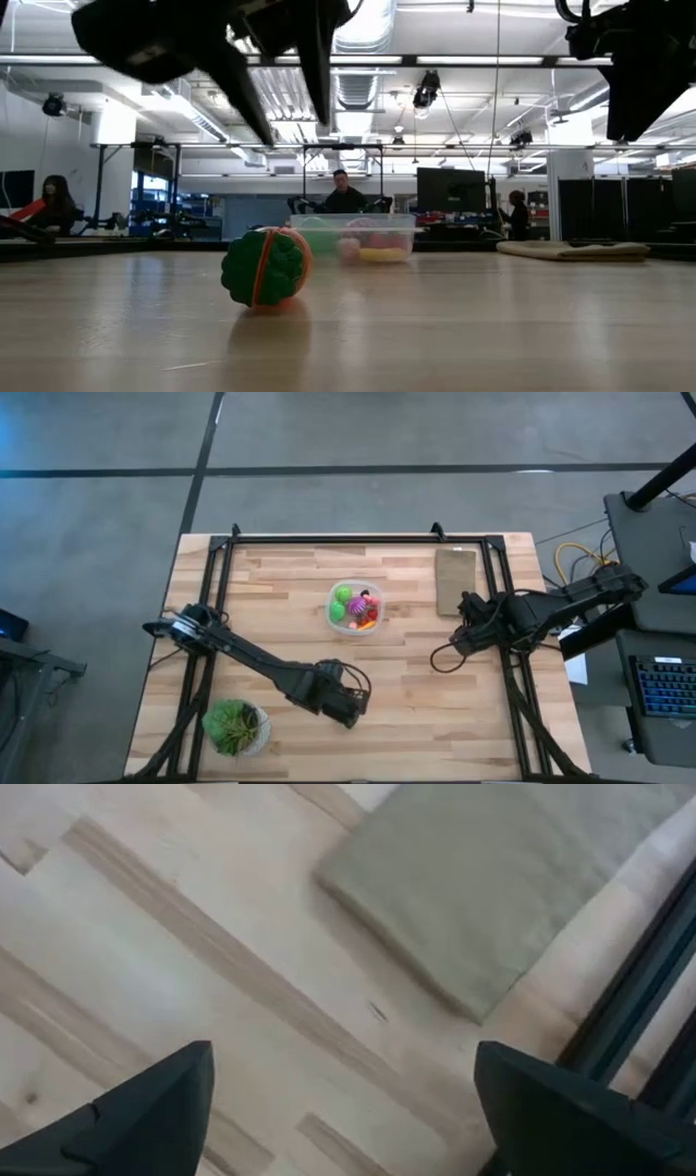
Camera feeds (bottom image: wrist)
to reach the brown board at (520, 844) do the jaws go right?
yes
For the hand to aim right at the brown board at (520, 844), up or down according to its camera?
Looks like up.
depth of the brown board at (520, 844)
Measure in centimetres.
26.6 cm, roughly.
